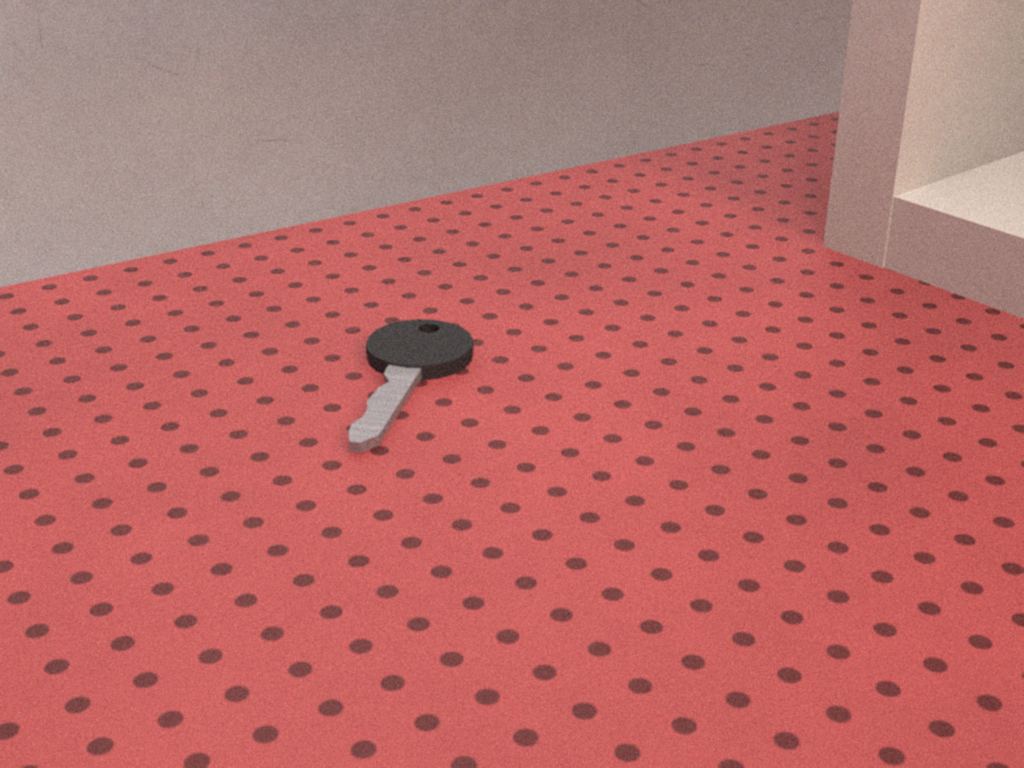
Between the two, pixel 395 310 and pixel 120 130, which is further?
pixel 120 130

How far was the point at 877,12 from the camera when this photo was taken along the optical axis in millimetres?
269

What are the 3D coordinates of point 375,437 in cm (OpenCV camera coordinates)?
(-2.2, 0.9, 21.7)

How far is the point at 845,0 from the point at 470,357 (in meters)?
0.482

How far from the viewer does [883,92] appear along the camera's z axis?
0.274 metres

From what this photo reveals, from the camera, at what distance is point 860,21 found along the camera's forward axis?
0.273 meters

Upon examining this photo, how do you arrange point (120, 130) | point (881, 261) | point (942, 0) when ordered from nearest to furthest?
1. point (942, 0)
2. point (881, 261)
3. point (120, 130)

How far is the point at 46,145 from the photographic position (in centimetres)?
47.4

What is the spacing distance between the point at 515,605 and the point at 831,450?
0.216 feet

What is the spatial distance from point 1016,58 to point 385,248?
0.464 ft

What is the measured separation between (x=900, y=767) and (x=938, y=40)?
0.165m

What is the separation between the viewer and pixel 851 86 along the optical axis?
279mm

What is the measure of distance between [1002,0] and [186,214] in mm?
324

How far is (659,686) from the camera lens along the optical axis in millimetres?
168

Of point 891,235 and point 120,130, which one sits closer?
point 891,235

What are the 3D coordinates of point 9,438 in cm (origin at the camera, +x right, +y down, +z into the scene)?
(-8.2, 0.9, 22.1)

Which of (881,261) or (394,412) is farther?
(881,261)

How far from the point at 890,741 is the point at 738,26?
0.515 m

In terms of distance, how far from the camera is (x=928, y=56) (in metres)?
0.269

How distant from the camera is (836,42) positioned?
26.24 inches

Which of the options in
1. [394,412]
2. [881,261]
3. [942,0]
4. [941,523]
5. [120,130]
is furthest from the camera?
[120,130]

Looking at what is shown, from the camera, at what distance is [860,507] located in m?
0.204

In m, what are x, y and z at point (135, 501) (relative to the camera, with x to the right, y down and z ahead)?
(-0.057, 0.018, 0.204)
